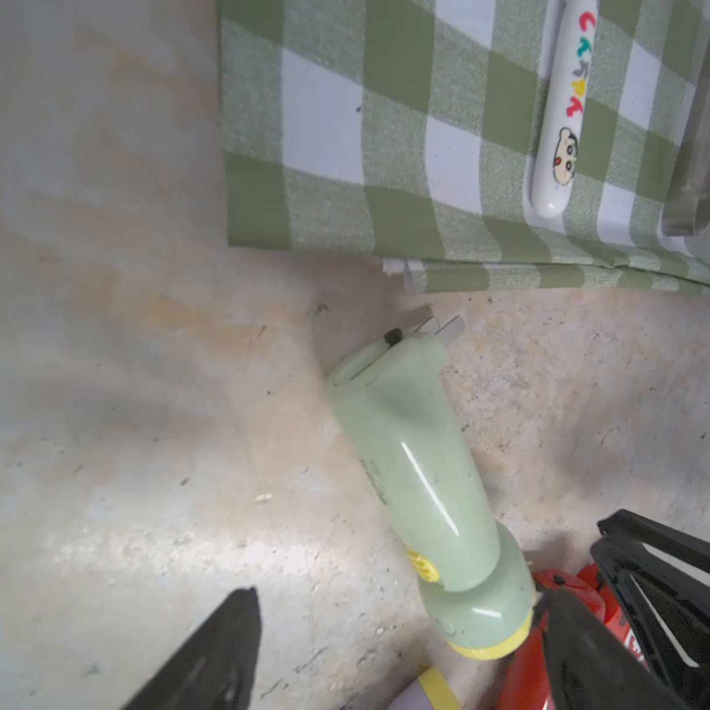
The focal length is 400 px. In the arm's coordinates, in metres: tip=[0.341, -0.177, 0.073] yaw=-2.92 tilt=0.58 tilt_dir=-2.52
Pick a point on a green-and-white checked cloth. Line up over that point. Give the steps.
Green-and-white checked cloth: at (382, 99)
Spot straight below the gripper: (308, 489)
Gap right in the picture ~ 0.023 m
Gap up in the picture ~ 0.116 m
Picture right, in the arm's axes = (cos(yaw), sin(yaw)) = (cos(-2.92), sin(-2.92)) = (-0.976, -0.220)
Picture up, in the arm's axes = (-sin(yaw), cos(yaw)) = (0.220, -0.976)
Move = gap right * picture right + gap up * picture up = 0.023 * (-0.976, -0.220) + 0.116 * (0.220, -0.976) = (0.003, -0.118) m
New position = tip + move = (0.341, -0.177) + (0.003, -0.118) = (0.344, -0.295) m
Distance to move = sqrt(0.003**2 + (-0.118)**2) = 0.118 m
Lined up already (within 0.02 m)? 0.118 >= 0.02, so no
